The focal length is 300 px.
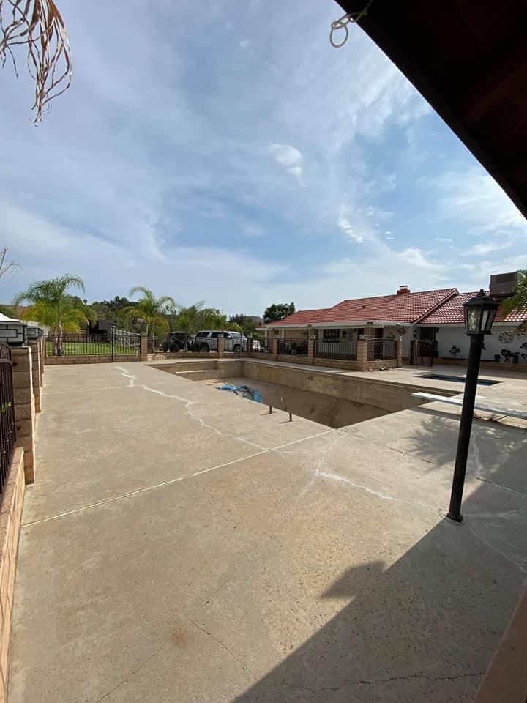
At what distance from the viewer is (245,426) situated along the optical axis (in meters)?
5.00

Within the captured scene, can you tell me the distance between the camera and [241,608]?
5.69 feet

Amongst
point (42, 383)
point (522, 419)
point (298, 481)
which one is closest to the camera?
point (298, 481)

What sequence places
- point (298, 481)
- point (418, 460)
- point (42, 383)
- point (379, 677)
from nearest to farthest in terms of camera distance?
point (379, 677), point (298, 481), point (418, 460), point (42, 383)

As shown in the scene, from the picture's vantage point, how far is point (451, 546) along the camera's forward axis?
2.29 meters

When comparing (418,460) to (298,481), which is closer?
(298,481)

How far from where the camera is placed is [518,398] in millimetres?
7520

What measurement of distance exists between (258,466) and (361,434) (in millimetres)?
1965

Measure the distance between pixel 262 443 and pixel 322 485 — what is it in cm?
129

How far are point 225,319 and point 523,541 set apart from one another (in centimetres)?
2111

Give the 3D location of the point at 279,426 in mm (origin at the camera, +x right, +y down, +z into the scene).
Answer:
(277, 1261, 5023)

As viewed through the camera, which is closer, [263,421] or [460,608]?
[460,608]

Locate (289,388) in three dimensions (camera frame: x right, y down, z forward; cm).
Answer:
(115, 163, 1318)

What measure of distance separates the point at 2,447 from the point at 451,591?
10.3 feet

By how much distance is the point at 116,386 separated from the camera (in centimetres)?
823

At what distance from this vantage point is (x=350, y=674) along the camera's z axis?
1.41 metres

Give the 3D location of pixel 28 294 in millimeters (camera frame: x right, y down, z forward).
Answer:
(-11794, -2852, 15023)

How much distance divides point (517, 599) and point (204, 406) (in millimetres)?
5245

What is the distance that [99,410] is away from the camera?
19.0ft

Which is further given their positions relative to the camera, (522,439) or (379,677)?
(522,439)

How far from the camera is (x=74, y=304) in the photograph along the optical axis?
635 inches

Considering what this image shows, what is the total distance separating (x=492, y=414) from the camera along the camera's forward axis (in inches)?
233

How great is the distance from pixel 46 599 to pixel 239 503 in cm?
147
